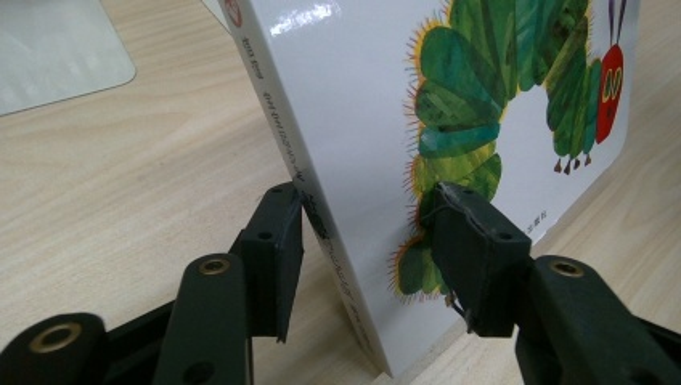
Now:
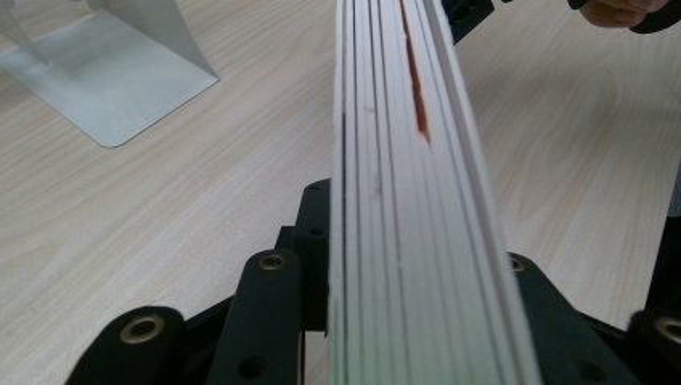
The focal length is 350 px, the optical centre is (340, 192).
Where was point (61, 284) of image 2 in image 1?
[188, 148]
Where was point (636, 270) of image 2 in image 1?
out of view
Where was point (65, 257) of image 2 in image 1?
[193, 126]
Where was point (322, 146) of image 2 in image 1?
hidden
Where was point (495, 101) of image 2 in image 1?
hidden
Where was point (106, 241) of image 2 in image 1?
[233, 123]
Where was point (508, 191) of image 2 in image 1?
[616, 198]
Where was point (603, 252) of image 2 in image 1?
out of view
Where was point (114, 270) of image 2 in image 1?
[238, 151]
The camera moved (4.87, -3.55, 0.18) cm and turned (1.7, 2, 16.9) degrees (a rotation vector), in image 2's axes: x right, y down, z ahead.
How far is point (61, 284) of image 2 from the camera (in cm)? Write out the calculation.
In image 1: (188, 148)
Lens distortion: small
With the camera's turn undone = (188, 148) rotated by (-1.7, -2, -16.9) degrees = (169, 206)
Parallax in x = 169 - 61 = 108 px
Pixels from centre = 169 - 340 = -171 px
Depth = (focal length * move right - pixels from centre * move ahead) / parallax = (350 * 4.87 - (-171) * 0.18) / 108 = (1704.5 - (-30.78)) / 108 = 1735.28 / 108 = 16.1 cm
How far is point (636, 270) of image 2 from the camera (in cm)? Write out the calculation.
In image 1: out of view, so can't triangulate
Depth by eye ≈ 18.0 cm
